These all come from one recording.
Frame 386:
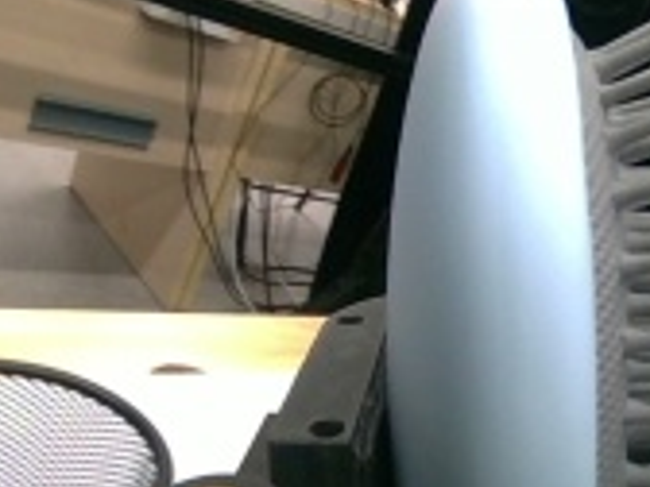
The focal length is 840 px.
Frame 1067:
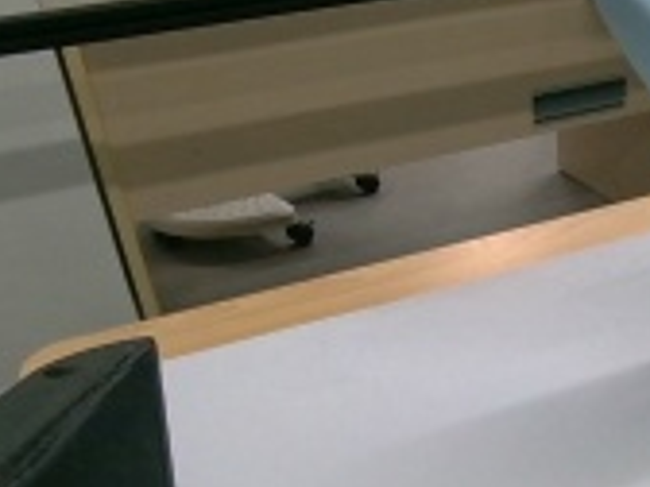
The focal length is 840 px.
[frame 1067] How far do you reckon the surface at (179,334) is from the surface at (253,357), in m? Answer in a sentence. The distance separating the surface at (179,334) and the surface at (253,357) is roughly 0.1 meters.
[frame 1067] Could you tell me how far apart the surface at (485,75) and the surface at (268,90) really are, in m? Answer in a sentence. Measured in 3D, the distance from the surface at (485,75) to the surface at (268,90) is 0.4 meters.
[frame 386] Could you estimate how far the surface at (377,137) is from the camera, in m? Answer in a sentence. From the lens, the surface at (377,137) is about 1.5 meters away.
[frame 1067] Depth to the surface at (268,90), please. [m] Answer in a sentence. The camera sees the surface at (268,90) at a depth of 1.5 meters.
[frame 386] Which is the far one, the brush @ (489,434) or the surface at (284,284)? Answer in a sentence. Comparing how far the brush @ (489,434) and the surface at (284,284) are from the camera, the farther is the surface at (284,284).
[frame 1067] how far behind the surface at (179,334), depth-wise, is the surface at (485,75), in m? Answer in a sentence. The extra depth of the surface at (485,75) over the surface at (179,334) is 1.0 meters.
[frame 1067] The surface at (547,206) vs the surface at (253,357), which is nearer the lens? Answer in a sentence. Out of the surface at (547,206) and the surface at (253,357), closest to the camera is the surface at (253,357).
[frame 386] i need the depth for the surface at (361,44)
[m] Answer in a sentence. The surface at (361,44) has a depth from the camera of 1.4 meters.
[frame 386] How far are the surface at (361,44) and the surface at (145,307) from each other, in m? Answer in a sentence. The distance separating the surface at (361,44) and the surface at (145,307) is roughly 0.8 meters.
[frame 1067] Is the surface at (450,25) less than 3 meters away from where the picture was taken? yes
